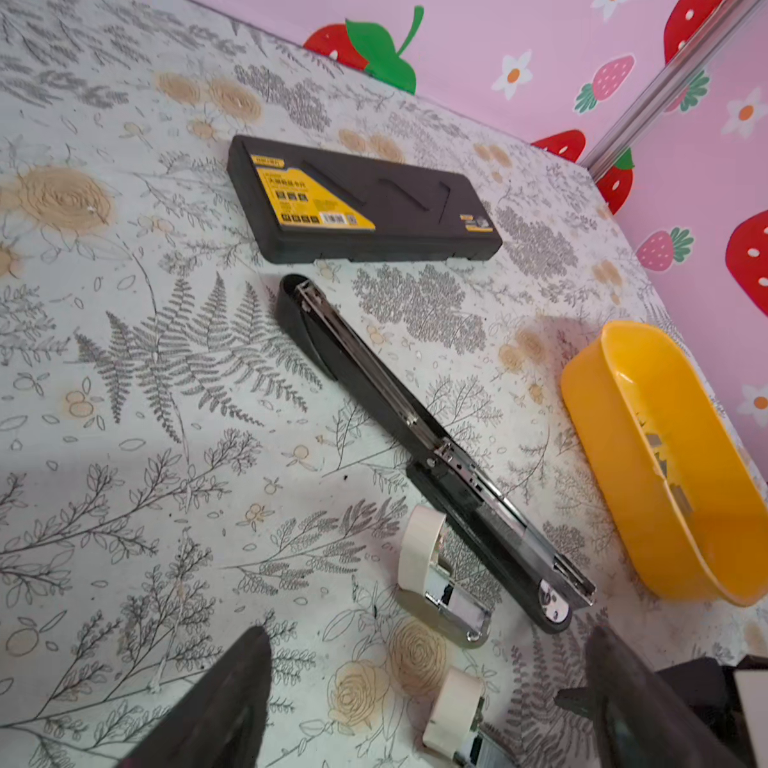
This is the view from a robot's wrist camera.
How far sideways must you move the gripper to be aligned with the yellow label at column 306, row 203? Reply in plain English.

87 millimetres to the left, more or less.

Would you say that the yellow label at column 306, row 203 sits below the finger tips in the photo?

No.

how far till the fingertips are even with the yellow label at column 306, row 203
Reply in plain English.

About 278 millimetres.

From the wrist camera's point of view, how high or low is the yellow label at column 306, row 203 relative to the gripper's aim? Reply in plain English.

Go 68 millimetres up.

